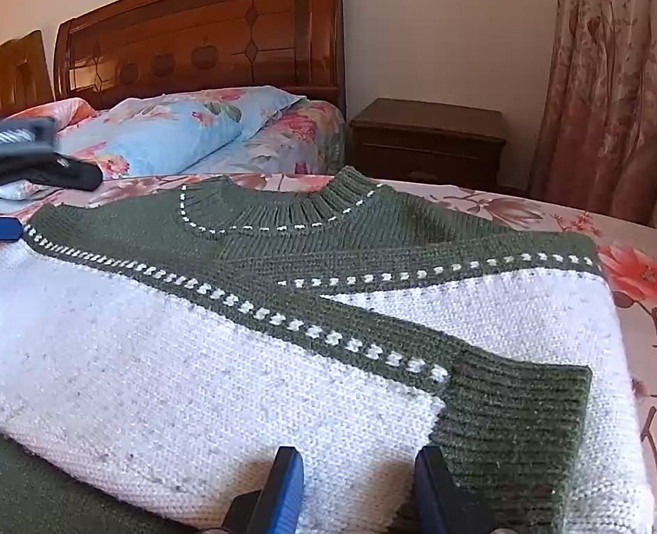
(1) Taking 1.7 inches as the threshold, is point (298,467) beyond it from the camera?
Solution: yep
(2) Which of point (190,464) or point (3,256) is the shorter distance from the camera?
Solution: point (190,464)
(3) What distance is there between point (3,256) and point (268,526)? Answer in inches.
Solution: 11.7 inches
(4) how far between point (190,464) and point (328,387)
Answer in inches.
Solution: 2.1 inches
